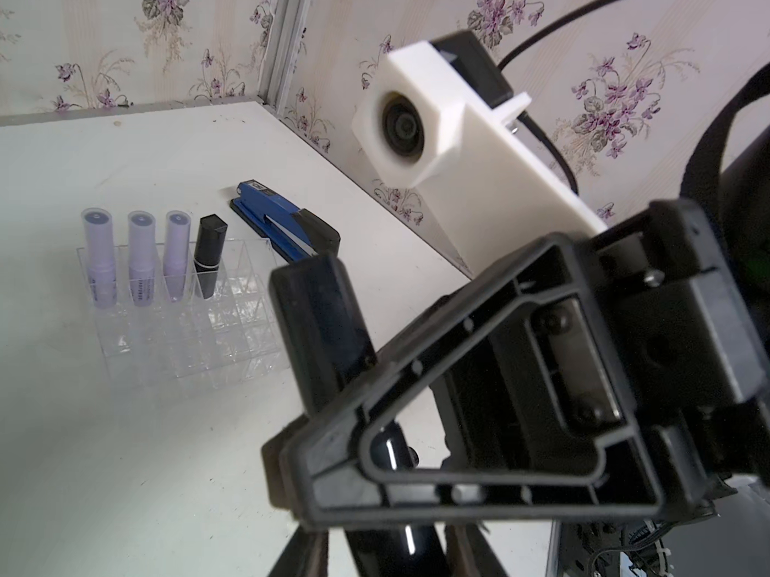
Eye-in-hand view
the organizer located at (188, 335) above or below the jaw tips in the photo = Above
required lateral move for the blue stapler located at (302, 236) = Left
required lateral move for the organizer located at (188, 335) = Left
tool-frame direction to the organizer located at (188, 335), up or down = Down
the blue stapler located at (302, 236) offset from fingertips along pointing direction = 371 millimetres
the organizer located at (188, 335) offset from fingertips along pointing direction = 233 millimetres
